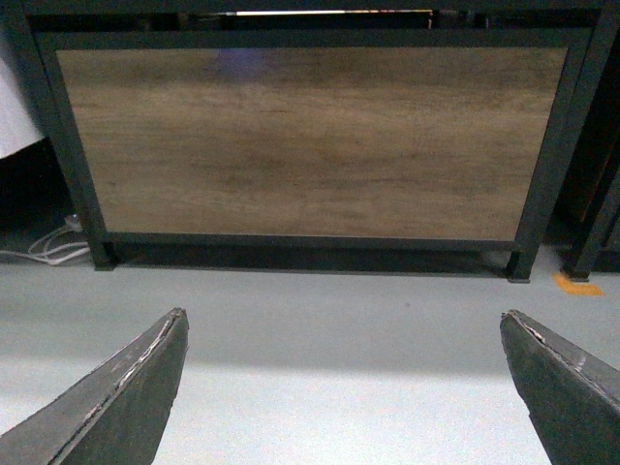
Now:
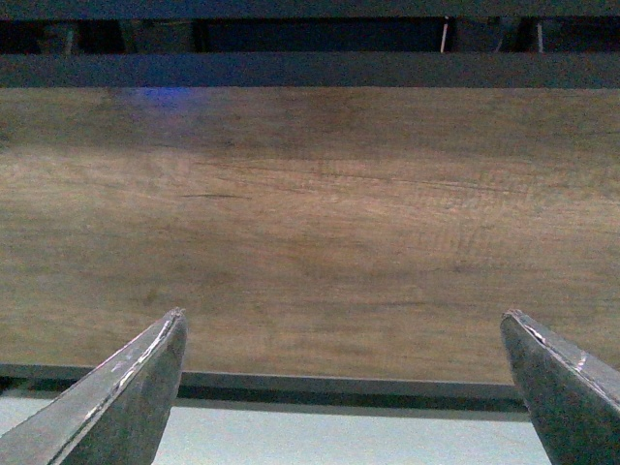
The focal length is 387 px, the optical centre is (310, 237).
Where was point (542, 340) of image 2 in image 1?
on the gripper
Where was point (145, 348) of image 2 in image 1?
on the gripper
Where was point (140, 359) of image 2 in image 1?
on the gripper
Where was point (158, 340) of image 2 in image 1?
on the gripper
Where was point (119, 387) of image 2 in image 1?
on the gripper
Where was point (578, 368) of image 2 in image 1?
on the gripper
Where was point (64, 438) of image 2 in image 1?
on the gripper
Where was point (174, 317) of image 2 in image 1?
on the gripper
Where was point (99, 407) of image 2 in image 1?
on the gripper
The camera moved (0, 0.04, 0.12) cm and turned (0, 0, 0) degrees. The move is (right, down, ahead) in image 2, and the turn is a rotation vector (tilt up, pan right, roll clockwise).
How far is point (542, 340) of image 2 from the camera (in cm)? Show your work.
Same point in image 1: it moves with the camera, so can't triangulate
Depth by eye: about 8.5 cm
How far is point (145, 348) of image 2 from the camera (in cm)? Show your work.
Same point in image 1: it moves with the camera, so can't triangulate
Depth by eye: about 8.1 cm
